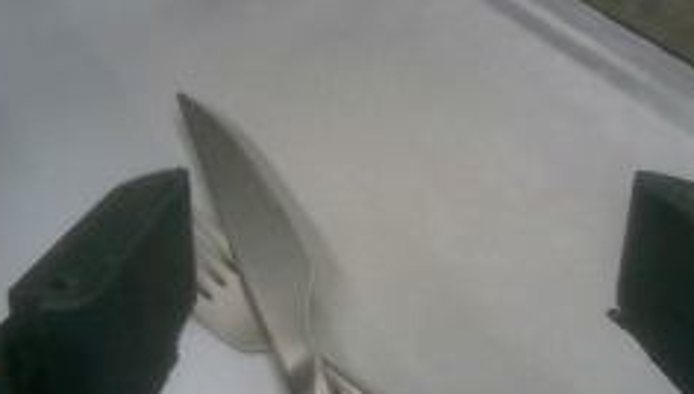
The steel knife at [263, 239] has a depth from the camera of 19.8 cm.
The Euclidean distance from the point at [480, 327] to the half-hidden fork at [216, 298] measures 8.0 cm.
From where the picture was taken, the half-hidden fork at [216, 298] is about 20.0 cm away.
